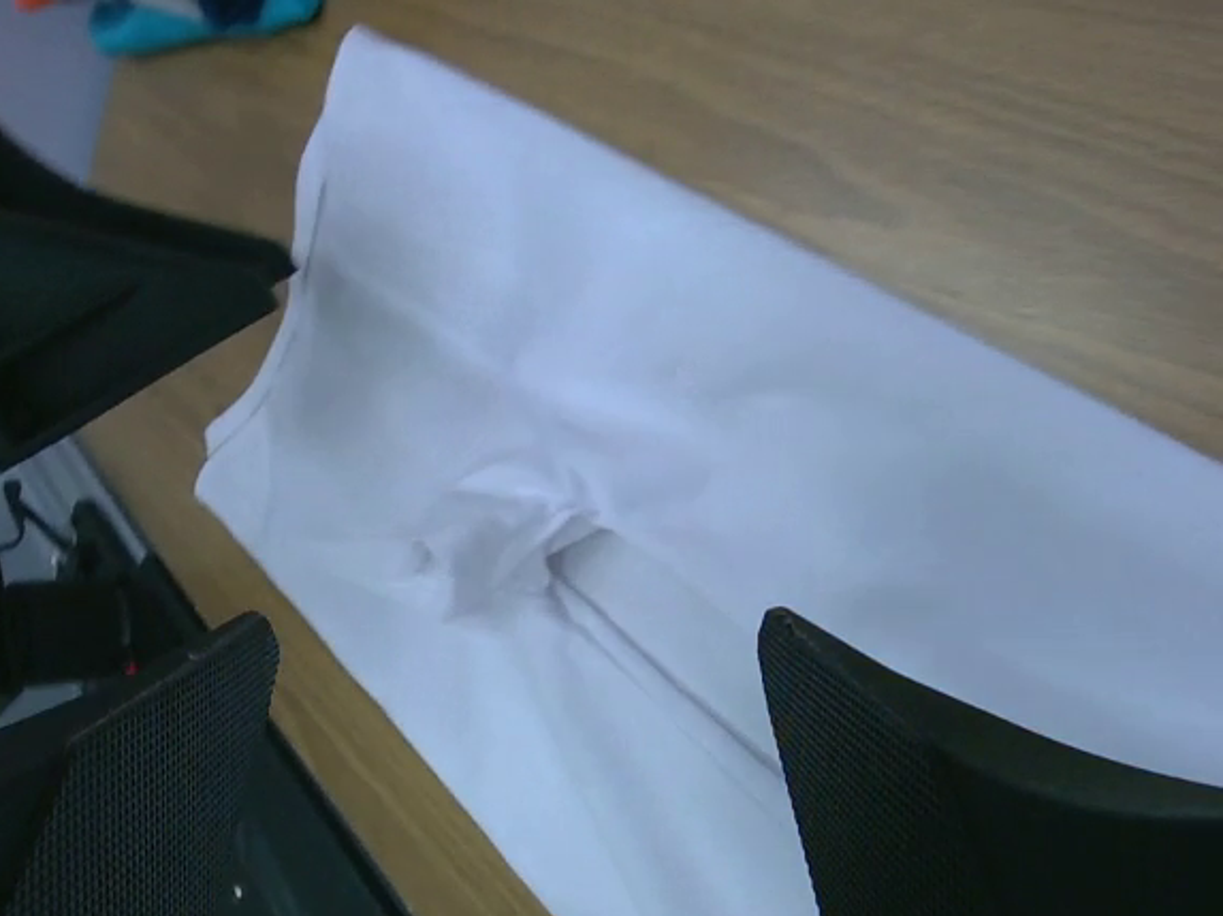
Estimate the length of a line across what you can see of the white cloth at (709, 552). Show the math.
Actual size ≈ 22.7 cm
Edge pixels: (534, 890), (853, 278)
Size in pixels = sqrt((853 - 534)^2 + (890 - 278)^2) = 690 px
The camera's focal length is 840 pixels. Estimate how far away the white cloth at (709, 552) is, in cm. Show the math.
Distance = focal length * actual size / size in pixels = 840 * 22.7 / 690 = 27.6 cm
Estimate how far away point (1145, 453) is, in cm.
18.7
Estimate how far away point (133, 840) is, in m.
0.097
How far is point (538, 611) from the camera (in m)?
0.298
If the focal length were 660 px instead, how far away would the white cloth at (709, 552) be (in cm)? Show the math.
Distance = focal length * actual size / size in pixels = 660 * 22.7 / 690 = 21.7 cm
